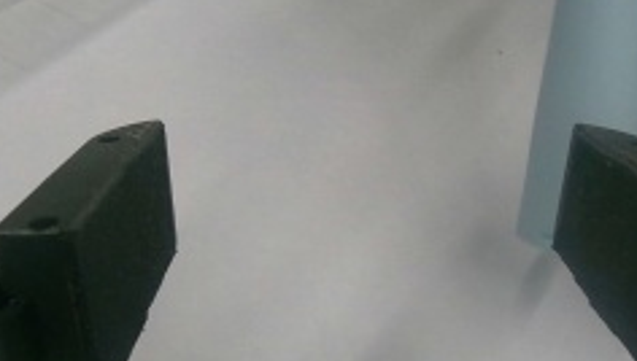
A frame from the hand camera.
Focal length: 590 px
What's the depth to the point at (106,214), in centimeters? Approximately 8.2 cm
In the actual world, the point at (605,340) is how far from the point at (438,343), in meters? Approximately 0.051 m
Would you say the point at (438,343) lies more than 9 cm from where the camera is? Yes
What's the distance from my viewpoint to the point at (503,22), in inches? Approximately 10.0 in
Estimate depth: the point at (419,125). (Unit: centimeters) Approximately 21.5 cm
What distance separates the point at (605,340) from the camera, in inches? Approximately 6.6 in
